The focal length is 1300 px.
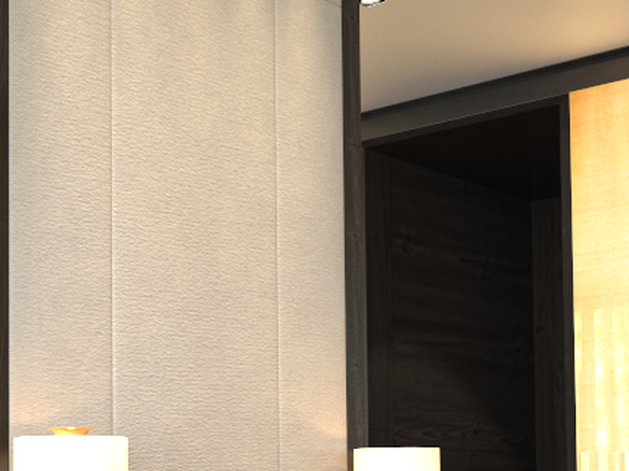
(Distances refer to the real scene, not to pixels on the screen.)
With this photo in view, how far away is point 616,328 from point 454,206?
3.15 meters

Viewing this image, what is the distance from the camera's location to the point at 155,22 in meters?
5.30

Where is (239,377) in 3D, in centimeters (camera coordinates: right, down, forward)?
(-31, 59, 539)

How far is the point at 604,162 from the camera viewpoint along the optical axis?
33.1 feet

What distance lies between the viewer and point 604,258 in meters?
9.95

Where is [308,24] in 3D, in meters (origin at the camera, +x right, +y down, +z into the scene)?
(-0.03, -0.94, 6.08)

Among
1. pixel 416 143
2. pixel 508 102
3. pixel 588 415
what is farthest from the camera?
pixel 416 143

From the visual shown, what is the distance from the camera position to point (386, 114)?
37.6 feet

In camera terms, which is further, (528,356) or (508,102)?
(528,356)

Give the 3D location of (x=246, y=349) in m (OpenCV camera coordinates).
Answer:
(-0.28, 0.48, 5.46)

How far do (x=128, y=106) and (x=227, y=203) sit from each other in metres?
0.62

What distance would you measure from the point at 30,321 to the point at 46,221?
38 centimetres

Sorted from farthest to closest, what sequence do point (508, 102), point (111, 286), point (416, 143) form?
1. point (416, 143)
2. point (508, 102)
3. point (111, 286)

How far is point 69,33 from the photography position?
4.94 meters

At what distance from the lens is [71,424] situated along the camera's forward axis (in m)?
4.65

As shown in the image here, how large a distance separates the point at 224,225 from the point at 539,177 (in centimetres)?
778

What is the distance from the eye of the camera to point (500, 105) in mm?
10743

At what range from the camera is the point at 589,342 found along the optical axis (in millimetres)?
9910

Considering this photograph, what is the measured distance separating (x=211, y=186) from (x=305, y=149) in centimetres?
67

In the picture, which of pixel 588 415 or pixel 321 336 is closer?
pixel 321 336

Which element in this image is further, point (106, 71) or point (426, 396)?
point (426, 396)

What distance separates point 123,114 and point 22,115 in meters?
0.49

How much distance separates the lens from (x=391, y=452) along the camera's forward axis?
551 cm
